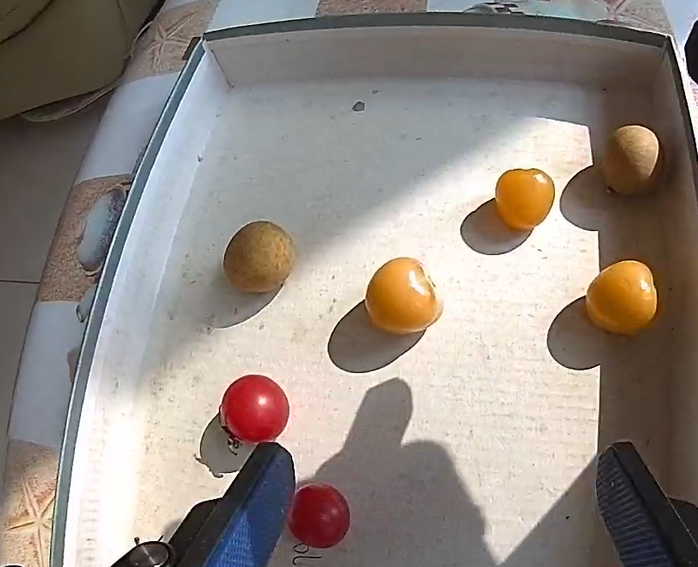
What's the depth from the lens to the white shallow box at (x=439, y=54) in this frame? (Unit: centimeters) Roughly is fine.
22 centimeters
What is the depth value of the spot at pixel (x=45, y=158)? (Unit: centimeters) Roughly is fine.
118 centimeters
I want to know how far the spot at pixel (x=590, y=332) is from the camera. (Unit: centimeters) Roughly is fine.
17 centimeters
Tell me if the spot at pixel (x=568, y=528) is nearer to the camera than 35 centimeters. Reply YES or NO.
YES
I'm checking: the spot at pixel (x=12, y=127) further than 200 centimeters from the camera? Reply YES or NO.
NO
